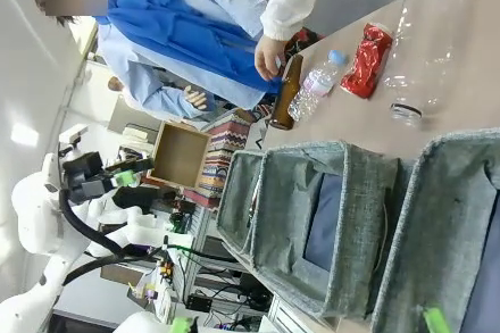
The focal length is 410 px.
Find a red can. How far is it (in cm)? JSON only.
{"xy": [361, 81], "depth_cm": 65.3}
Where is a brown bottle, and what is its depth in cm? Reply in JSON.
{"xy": [281, 121], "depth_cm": 98.4}
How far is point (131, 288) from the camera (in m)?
3.15
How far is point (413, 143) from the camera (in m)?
0.54
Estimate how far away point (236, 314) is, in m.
2.55
